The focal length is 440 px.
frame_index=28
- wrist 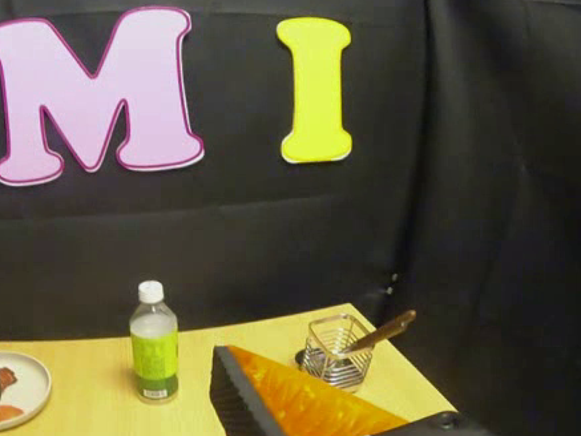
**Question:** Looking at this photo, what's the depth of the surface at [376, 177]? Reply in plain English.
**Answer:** I'd estimate 88.7 cm.

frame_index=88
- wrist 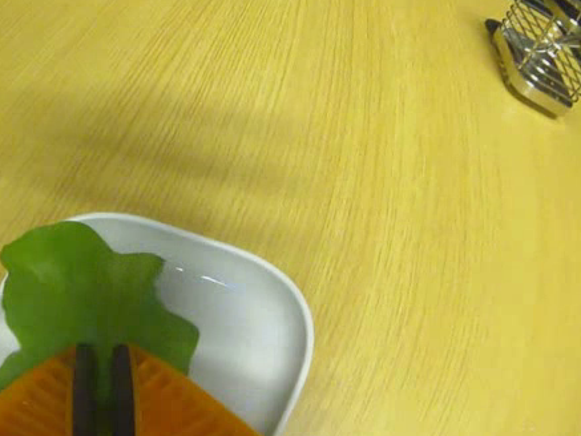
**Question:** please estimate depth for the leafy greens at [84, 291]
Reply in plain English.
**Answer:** It's 14.7 cm away.

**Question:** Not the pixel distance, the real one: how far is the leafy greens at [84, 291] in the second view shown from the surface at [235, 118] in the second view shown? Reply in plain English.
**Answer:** Looks like 15.4 cm.

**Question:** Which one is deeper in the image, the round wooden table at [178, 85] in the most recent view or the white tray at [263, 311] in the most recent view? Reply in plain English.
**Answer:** My answer is the round wooden table.

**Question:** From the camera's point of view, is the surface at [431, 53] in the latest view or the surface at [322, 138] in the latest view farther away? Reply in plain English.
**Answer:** My answer is the surface at [431, 53] in the latest view.

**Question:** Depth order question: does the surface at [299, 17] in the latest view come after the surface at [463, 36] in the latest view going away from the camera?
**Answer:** no

